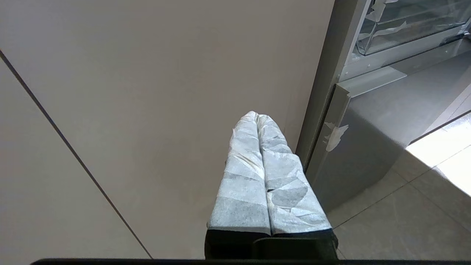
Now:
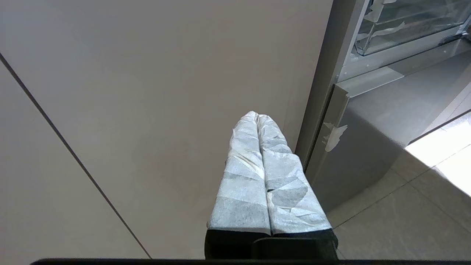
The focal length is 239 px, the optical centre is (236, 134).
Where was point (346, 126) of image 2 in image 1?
[347, 125]
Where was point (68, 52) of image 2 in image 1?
[69, 50]
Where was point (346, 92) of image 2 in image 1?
[347, 92]
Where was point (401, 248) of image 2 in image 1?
[401, 249]
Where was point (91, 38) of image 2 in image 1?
[91, 37]
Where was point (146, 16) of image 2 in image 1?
[147, 14]
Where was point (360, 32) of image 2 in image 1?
[361, 32]
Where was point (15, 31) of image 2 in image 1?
[16, 30]
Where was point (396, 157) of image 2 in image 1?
[397, 157]
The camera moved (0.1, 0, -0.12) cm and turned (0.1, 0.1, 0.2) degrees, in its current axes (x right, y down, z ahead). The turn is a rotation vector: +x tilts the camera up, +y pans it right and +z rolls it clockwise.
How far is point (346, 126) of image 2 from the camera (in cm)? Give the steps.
Match in image 1: (347, 125)
Lens distortion: small
Without the rotation = (347, 125) rotated by (-0.1, -0.1, -0.2) degrees = (346, 125)
Shift in y = 125 - 126 = -1 px, too small to triangulate
Estimated depth ≈ 69.2 cm
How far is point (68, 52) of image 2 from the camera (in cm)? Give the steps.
Match in image 1: (69, 50)
Lens distortion: small
Without the rotation = (69, 50) rotated by (-0.1, -0.1, -0.2) degrees = (68, 51)
Shift in y = 51 - 52 = -1 px, too small to triangulate
Estimated depth ≈ 26.0 cm
